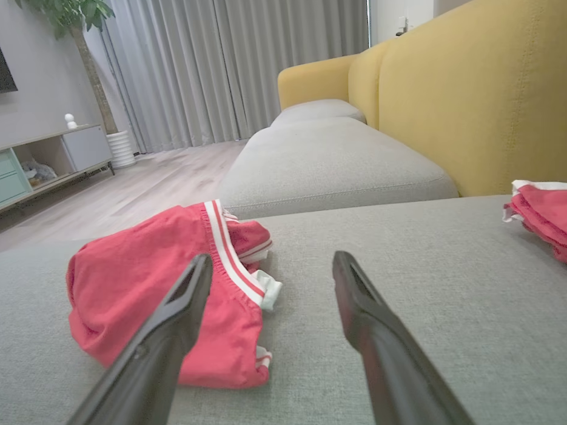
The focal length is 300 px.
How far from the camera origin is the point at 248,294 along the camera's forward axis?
20.8 centimetres

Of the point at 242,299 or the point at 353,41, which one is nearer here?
the point at 242,299

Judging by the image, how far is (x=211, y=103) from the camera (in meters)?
3.634

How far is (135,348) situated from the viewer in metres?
0.064

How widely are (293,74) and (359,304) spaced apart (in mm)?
2938

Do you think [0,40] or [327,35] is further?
[327,35]

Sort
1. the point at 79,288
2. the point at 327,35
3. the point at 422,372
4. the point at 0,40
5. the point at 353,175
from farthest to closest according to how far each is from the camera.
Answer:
the point at 327,35 → the point at 0,40 → the point at 353,175 → the point at 79,288 → the point at 422,372

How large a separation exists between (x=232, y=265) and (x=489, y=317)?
0.195 m

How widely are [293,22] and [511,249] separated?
11.857ft

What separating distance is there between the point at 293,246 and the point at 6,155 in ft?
7.951

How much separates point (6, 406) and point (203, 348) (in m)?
0.163

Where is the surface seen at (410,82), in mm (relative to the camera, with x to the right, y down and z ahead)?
(408, -416, 1012)

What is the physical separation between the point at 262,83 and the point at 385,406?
378.2 centimetres

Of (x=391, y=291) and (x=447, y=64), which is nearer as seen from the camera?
(x=391, y=291)

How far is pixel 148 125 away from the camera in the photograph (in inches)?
148.37

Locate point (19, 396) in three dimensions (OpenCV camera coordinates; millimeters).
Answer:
(-201, 140, 199)

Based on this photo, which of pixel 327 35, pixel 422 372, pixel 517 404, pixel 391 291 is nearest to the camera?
pixel 422 372

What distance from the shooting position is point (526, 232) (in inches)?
12.57

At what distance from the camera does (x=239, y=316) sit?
19.6 cm

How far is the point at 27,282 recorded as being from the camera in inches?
14.16

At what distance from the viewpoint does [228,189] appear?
2.345 ft

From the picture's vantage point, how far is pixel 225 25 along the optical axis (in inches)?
131.10

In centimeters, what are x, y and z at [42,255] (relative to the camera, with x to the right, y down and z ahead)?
(-38.1, 6.7, 44.2)
